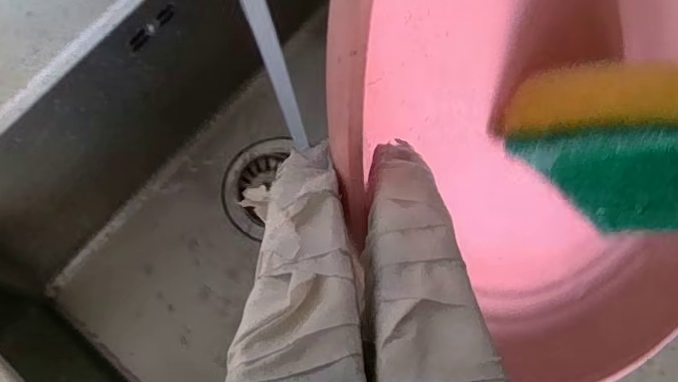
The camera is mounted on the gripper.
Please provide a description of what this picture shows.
Two gripper fingers wrapped in pale material hold the edge of a pink container in a metal sink, with running water, a drain and a yellow and green sponge also in view.
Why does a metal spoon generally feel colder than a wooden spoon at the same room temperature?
Metal conducts heat away from the skin faster than wood does.
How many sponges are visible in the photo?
One sponge
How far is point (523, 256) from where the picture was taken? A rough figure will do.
21 centimeters
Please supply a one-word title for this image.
Washing
